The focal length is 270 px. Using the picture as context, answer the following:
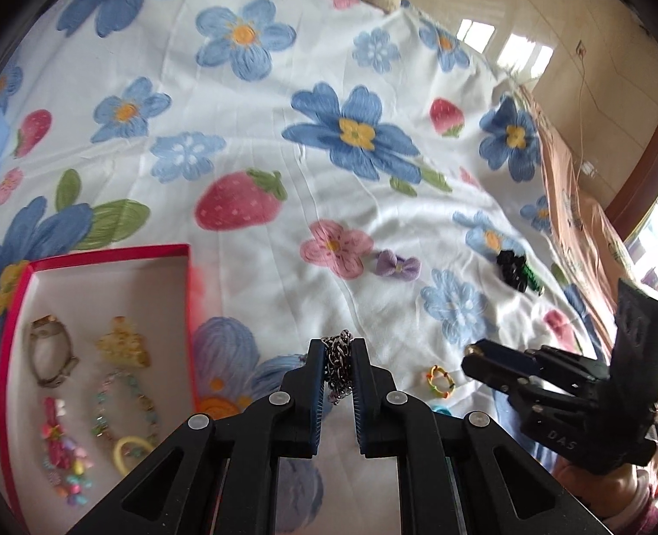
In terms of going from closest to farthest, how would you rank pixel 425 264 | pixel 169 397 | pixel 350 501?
1. pixel 350 501
2. pixel 169 397
3. pixel 425 264

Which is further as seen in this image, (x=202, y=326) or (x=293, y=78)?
(x=293, y=78)

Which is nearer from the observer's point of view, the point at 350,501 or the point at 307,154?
the point at 350,501

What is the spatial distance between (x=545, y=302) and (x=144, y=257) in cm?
58.2

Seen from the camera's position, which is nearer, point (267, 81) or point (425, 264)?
point (425, 264)

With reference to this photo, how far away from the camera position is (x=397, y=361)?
222 mm

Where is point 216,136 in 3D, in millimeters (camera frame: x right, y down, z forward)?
(-167, -197, 344)

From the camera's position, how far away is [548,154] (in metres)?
0.596

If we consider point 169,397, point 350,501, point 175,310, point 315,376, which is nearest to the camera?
point 315,376

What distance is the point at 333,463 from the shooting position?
149 mm

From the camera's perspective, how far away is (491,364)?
0.156 m

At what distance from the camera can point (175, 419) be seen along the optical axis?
14.6cm

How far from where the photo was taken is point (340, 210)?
33.1cm

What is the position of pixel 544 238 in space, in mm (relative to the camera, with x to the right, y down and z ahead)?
(616, -90, 595)

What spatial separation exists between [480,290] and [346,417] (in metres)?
0.247

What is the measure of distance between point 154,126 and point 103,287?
278 millimetres

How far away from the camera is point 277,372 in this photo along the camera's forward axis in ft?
0.628

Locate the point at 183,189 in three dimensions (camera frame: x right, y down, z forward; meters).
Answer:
(-0.189, -0.103, 0.305)

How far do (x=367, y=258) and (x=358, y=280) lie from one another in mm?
32

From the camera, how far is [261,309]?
0.228m

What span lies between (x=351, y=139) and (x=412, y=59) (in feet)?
0.871

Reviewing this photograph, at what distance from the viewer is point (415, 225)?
35.4 centimetres

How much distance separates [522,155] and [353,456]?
2.780ft
